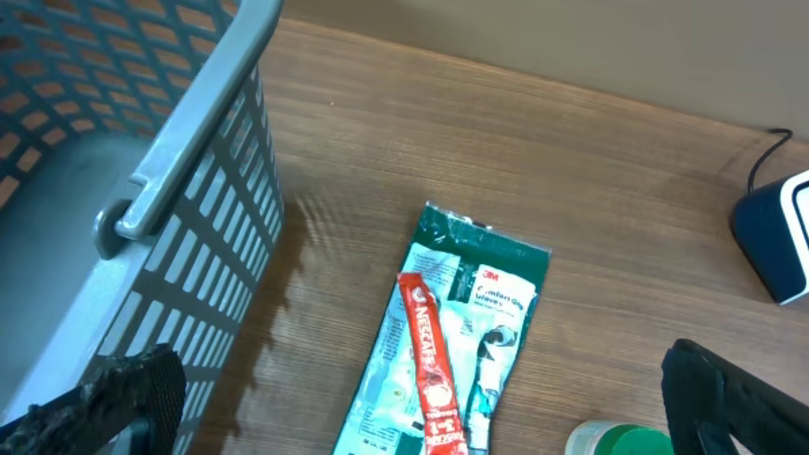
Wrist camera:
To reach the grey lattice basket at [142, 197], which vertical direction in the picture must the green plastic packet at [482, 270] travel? Up
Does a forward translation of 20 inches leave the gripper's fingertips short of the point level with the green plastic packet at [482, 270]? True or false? False
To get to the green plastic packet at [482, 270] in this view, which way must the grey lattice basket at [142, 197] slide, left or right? Right
